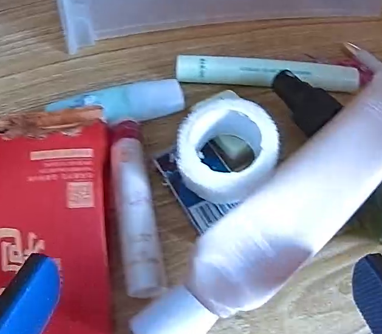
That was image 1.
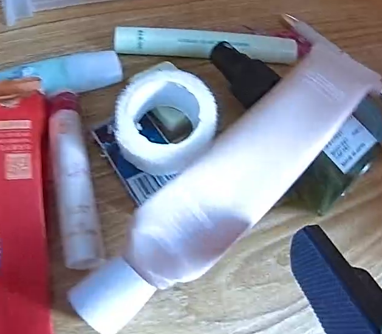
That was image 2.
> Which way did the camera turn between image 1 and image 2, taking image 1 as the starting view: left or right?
right
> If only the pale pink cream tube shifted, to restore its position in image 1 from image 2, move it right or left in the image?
right
